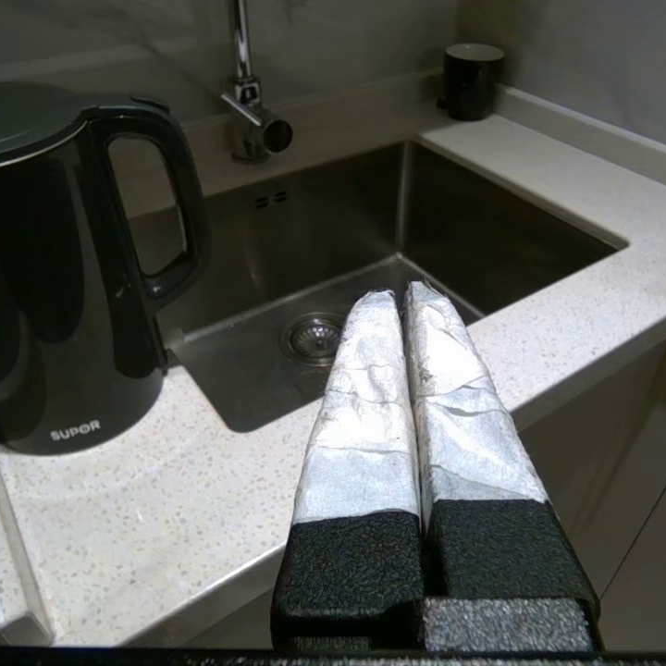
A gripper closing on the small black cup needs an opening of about 7.8 cm.
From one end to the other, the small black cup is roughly 11.4 cm.
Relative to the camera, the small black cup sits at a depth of 90.4 cm.
